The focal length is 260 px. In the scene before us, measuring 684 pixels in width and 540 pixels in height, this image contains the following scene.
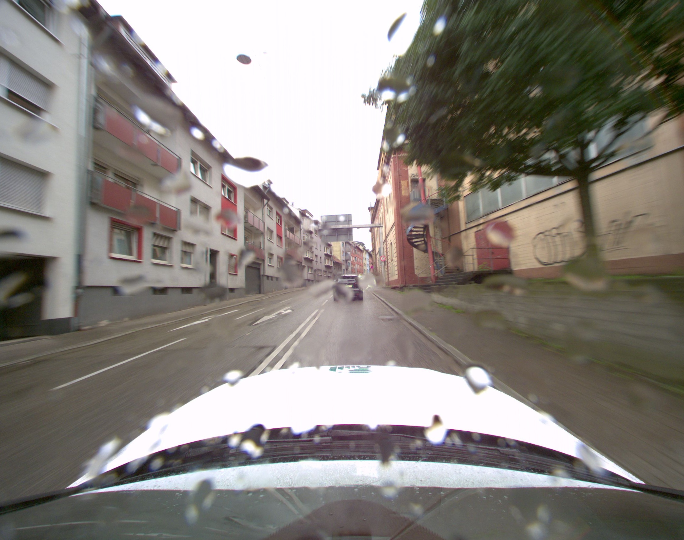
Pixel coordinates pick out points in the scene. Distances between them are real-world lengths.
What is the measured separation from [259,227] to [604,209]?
77.5 ft

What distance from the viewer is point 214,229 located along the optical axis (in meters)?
17.1

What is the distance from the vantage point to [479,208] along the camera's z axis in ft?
51.3

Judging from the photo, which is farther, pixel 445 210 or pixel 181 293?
pixel 445 210

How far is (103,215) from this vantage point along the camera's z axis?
9.43 metres

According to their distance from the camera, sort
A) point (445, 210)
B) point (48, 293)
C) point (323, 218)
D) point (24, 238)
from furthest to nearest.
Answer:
point (323, 218) → point (445, 210) → point (48, 293) → point (24, 238)

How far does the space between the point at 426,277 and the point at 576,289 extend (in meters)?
15.6

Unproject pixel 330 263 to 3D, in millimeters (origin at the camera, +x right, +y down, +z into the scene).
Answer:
(-3952, -1330, 62908)

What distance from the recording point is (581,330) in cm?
400

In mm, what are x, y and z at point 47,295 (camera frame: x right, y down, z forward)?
(-9163, 822, 7837)

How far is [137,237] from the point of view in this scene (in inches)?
437

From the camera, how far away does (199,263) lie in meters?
15.2

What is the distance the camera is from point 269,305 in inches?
603

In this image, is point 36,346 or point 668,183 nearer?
point 36,346

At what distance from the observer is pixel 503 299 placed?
618cm

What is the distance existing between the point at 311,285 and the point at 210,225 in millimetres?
33166

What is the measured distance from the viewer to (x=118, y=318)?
992 cm

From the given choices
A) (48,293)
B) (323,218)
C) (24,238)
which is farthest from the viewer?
(323,218)

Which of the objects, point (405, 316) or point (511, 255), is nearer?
point (405, 316)

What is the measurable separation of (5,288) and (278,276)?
76.8ft

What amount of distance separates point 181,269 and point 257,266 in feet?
37.5

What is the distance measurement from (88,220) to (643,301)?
13822 millimetres

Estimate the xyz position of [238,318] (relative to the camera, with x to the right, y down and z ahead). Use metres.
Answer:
(-4.33, 1.98, 10.24)
